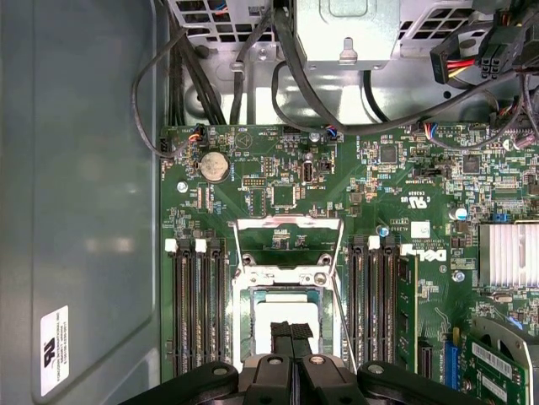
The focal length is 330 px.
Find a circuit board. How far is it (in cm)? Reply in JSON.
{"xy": [408, 287], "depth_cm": 21.0}
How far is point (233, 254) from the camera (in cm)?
23.8
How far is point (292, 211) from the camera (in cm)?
23.5
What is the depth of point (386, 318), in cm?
23.1
